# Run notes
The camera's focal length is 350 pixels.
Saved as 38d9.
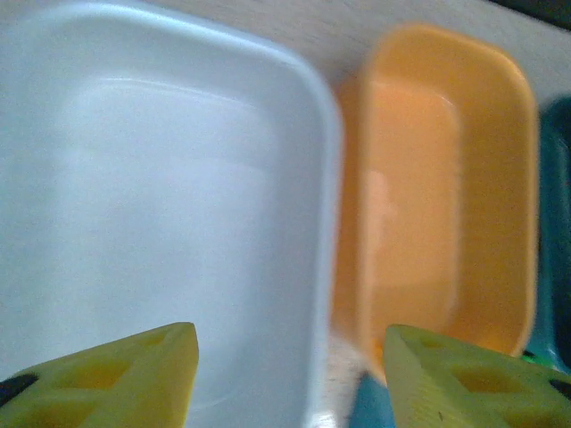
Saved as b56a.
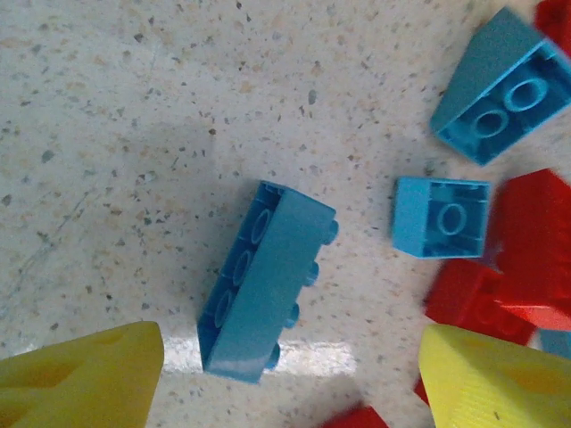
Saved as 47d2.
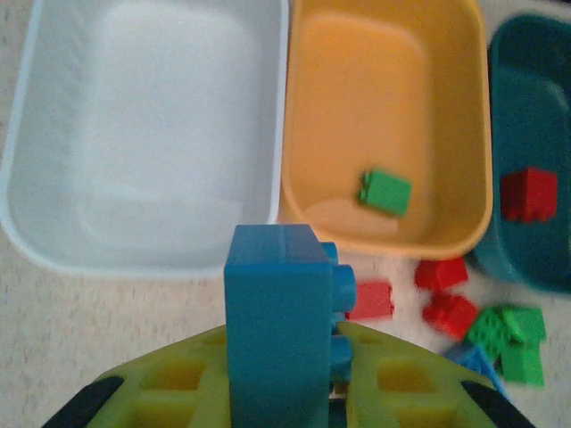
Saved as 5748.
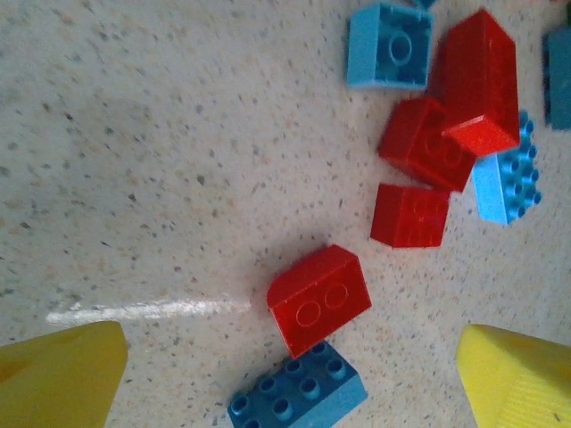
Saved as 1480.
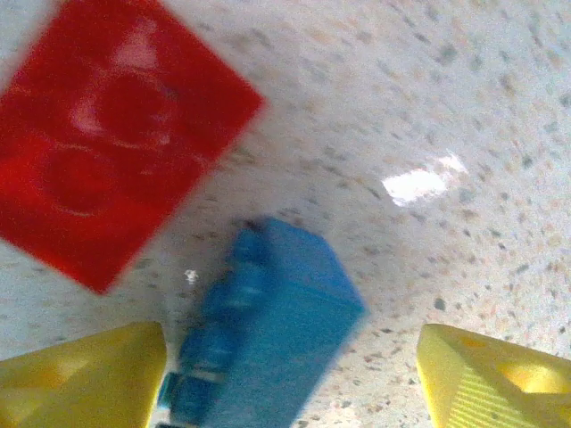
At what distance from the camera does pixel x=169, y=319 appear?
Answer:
Pixel x=169, y=319 sits about 9.7 centimeters away.
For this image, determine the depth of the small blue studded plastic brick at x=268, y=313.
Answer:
Roughly 6.4 centimeters.
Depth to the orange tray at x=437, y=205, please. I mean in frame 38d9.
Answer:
About 31.2 centimeters from the camera.
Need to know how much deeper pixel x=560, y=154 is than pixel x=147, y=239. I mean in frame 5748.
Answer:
11.7 centimeters behind.
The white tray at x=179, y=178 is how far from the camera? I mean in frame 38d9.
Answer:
Roughly 22.6 centimeters from the viewpoint.
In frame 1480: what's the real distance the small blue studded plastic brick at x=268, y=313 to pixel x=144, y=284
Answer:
That's roughly 4.4 centimeters.
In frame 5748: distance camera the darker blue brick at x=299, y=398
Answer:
I'd say 16.7 centimeters.
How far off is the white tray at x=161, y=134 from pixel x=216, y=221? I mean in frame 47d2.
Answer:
~8.4 centimeters
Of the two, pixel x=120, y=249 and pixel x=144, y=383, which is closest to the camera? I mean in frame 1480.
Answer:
Pixel x=120, y=249 is nearer.
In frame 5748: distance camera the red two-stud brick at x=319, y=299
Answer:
16.0 centimeters from the camera.
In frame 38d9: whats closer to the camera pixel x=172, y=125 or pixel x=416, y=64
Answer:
Pixel x=172, y=125 is closer to the camera.
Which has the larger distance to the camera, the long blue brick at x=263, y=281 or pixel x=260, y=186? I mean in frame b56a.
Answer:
It would be pixel x=260, y=186.
